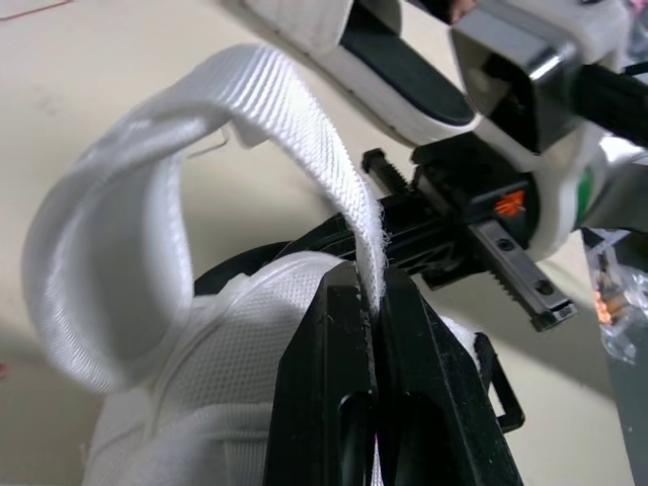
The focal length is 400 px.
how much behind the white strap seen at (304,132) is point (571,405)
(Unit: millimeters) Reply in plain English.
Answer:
Something like 142 millimetres.
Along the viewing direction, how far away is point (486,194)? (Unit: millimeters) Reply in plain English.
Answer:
I'd say 145 millimetres.
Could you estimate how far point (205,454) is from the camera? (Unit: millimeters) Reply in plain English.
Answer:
Point (205,454) sits about 78 millimetres away.
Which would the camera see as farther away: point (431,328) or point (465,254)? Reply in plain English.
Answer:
Point (465,254) lies farther out.
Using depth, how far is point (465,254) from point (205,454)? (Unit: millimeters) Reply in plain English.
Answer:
About 127 millimetres apart.
